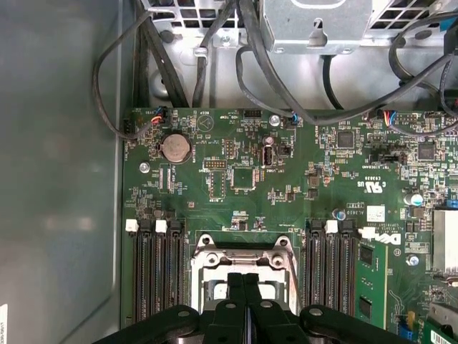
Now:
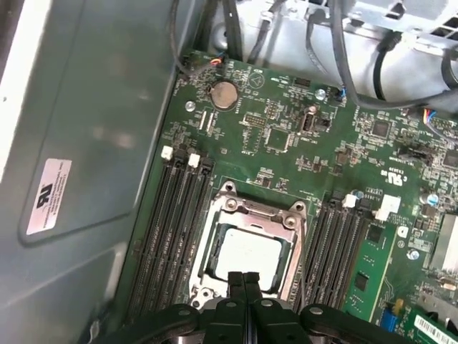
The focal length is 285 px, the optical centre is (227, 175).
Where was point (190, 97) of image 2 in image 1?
[143, 158]
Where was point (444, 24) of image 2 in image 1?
[381, 17]
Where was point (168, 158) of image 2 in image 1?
[134, 230]
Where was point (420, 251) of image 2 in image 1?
[419, 254]
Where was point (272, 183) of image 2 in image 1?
[249, 225]
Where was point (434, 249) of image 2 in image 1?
[432, 248]
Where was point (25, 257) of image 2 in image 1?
out of view
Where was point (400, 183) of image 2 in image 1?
[380, 190]
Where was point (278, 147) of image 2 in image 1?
[245, 186]
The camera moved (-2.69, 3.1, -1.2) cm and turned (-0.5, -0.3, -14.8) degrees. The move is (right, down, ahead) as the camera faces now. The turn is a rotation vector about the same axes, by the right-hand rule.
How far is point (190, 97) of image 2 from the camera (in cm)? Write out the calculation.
Same point in image 1: (143, 158)
Lens distortion: small
Corrected for the turn = (143, 158) rotated by (0.5, 0.3, 14.8) degrees = (152, 135)
Parallax in x = 152 - 190 = -38 px
Pixels from centre = 152 - 227 = -75 px
Depth = (focal length · move right - pixels from centre · move ahead) / parallax = (285 · (-2.69) - (-75) · (-1.2)) / (-38) = (-766.65 - 90) / (-38) = -856.65 / (-38) = 22.5 cm
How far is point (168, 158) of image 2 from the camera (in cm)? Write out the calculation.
Same point in image 1: (134, 230)
Lens distortion: small
Corrected for the turn = (134, 230) rotated by (0.5, 0.3, 14.8) degrees = (125, 202)
Parallax in y = 202 - 158 = 44 px
Pixels from centre = 202 - 175 = 27 px
Depth = (focal length · move down - pixels from centre · move ahead) / parallax = (285 · 3.1 - 27 · (-1.2)) / 44 = (883.5 - (-32.4)) / 44 = 915.9 / 44 = 20.8 cm
